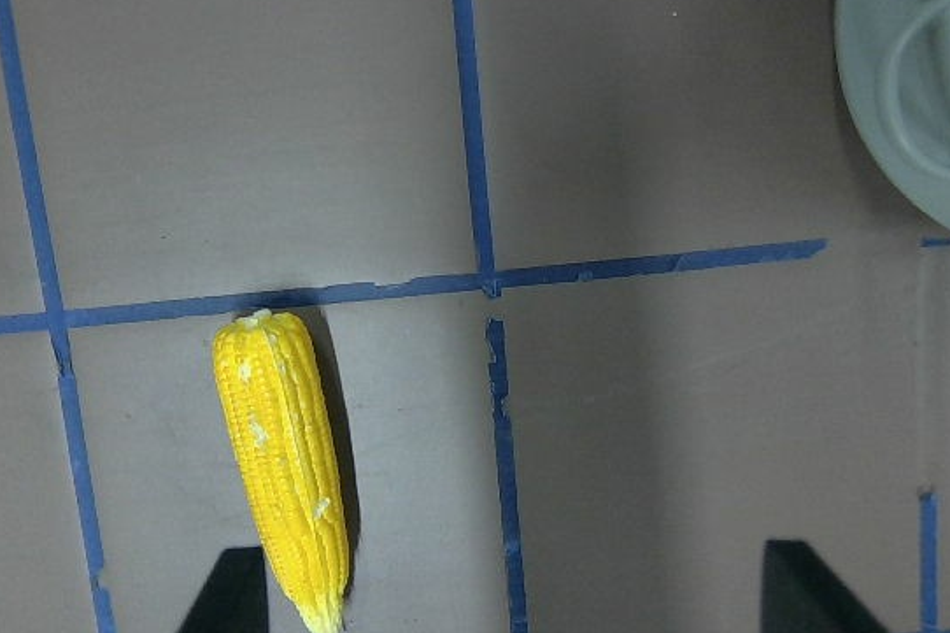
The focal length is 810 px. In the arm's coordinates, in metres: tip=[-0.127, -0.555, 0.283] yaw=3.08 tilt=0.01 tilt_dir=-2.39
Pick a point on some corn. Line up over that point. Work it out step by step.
Corn: at (267, 374)
Going straight down, the gripper lands at: (465, 321)
Gap right in the image: about -0.101 m
Gap up in the image: about -0.017 m
Image right, in the arm's axes = (cos(yaw), sin(yaw)) = (cos(3.08), sin(3.08)) = (-0.998, 0.062)
Image up, in the arm's axes = (-sin(yaw), cos(yaw)) = (-0.062, -0.998)
Move = gap right * image right + gap up * image up = -0.101 * (-0.998, 0.062) + (-0.017) * (-0.062, -0.998) = (0.102, 0.011) m
New position = tip + move = (-0.127, -0.555) + (0.102, 0.011) = (-0.025, -0.544) m
Distance to move = sqrt(0.102^2 + 0.011^2) = 0.103 m
Lined up already (within 0.02 m)? 0.103 >= 0.02, so no
